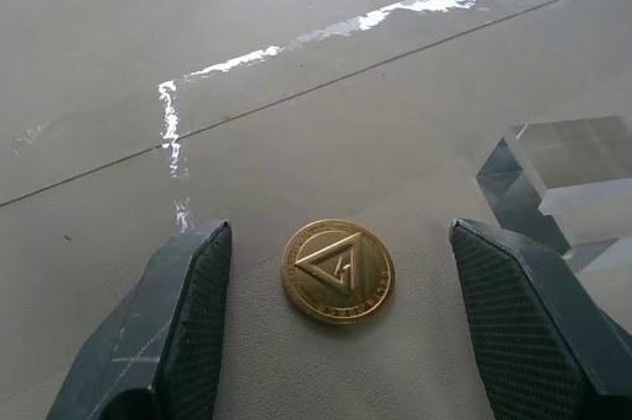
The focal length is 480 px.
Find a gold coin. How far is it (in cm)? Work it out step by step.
Pixel: (337, 265)
Endpoints: (282, 272), (394, 272)
Apparent span = 394 - 282 = 112 px
True span: about 2.6 cm
Distance from the camera = focal length * true span / apparent span = 480 * 2.6 / 112 = 11.1 cm
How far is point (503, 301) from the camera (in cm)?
8.3
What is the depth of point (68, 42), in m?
0.14
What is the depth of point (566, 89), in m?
0.15
